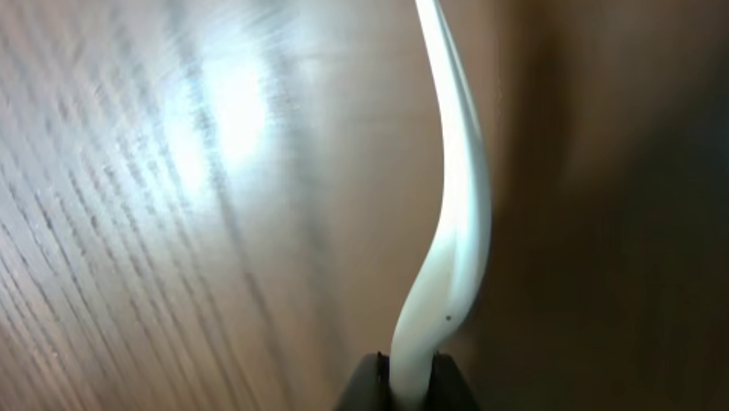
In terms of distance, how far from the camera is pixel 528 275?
0.339ft

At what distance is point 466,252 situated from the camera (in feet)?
0.330

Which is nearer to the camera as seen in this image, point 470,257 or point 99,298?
point 470,257

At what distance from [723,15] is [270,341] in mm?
116

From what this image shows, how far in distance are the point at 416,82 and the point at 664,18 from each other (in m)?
0.044

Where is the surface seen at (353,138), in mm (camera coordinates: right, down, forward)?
(-2, -13, 99)

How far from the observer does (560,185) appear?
0.094m

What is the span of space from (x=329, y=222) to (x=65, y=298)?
76 mm

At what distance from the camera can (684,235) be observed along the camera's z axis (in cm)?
9.3

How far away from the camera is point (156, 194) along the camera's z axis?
113 mm

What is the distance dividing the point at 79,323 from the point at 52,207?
0.034m

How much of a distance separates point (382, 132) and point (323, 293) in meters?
0.041

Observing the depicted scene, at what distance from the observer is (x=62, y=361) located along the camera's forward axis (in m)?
0.141

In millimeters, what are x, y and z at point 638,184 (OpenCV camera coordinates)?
(53, -4, 91)

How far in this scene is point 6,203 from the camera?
0.123 meters

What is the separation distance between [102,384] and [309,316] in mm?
69

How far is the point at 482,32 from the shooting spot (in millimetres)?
87

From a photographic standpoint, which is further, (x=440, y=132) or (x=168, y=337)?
(x=168, y=337)

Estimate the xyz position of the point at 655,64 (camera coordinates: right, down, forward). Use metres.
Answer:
(0.051, -0.025, 0.083)

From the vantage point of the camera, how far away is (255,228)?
112mm

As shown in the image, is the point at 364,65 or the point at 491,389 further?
the point at 491,389
